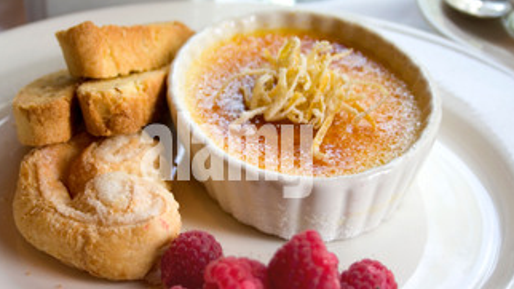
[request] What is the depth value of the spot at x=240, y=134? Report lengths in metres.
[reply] Looking through the camera, the spot at x=240, y=134 is about 0.493m away.
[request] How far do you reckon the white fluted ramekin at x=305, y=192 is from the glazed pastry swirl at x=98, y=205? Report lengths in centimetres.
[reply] The 3D distance between the white fluted ramekin at x=305, y=192 and the glazed pastry swirl at x=98, y=205 comes to 7.4cm.
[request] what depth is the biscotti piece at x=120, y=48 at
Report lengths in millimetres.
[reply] From the lens, the biscotti piece at x=120, y=48 is about 500mm away.
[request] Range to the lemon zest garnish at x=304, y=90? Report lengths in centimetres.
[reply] In this image, the depth of the lemon zest garnish at x=304, y=90 is roughly 48.9cm.
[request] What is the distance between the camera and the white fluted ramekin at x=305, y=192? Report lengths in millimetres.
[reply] The depth of the white fluted ramekin at x=305, y=192 is 467mm.
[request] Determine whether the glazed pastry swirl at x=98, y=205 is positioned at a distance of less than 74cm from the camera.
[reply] Yes
